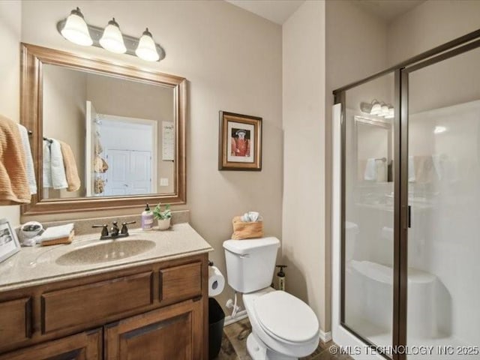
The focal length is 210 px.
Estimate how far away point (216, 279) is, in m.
1.25
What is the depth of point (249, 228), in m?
1.67
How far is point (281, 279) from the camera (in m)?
1.81
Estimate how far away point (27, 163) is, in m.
1.01
